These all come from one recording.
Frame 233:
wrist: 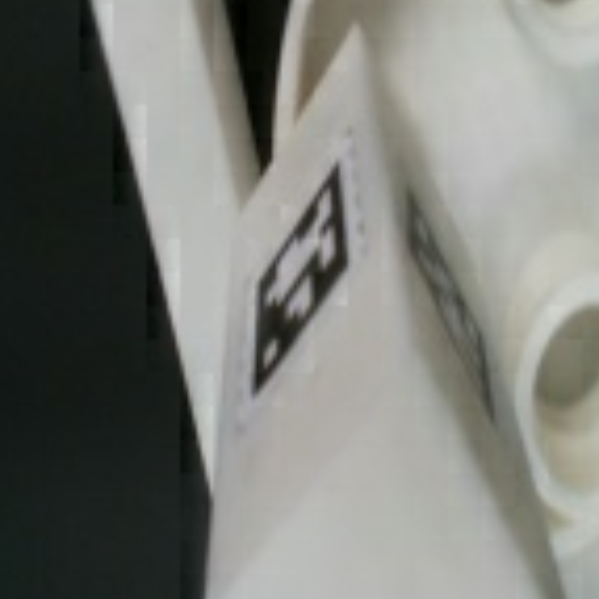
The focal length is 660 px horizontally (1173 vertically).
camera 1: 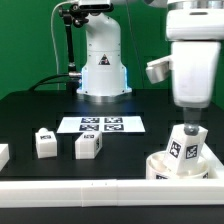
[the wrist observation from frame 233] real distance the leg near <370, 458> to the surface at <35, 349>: 0.141 meters.
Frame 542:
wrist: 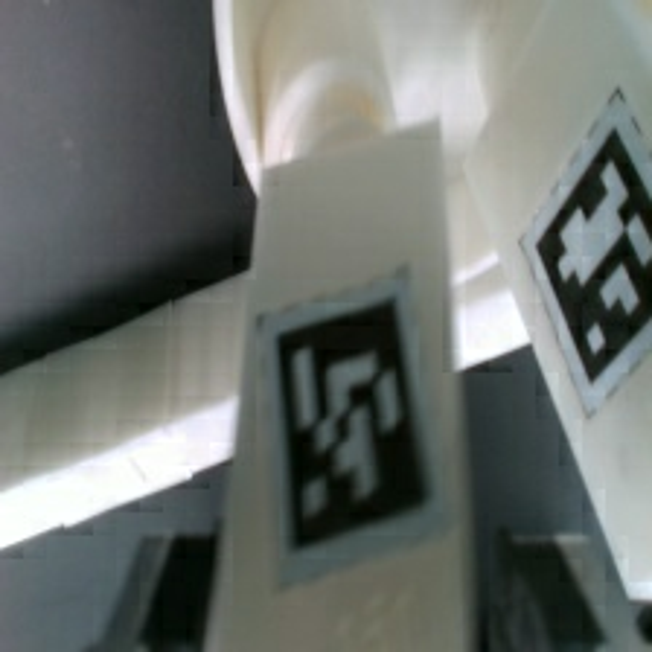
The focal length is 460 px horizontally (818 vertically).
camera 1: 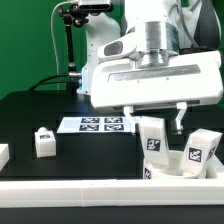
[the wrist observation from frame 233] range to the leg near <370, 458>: 0.074 meters.
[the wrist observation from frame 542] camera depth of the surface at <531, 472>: 0.280 meters.
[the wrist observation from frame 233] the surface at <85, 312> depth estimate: 0.185 meters.
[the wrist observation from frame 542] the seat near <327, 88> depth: 0.104 meters.
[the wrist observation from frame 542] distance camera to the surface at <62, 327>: 0.171 meters.
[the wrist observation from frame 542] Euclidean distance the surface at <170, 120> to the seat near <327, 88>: 0.057 meters.
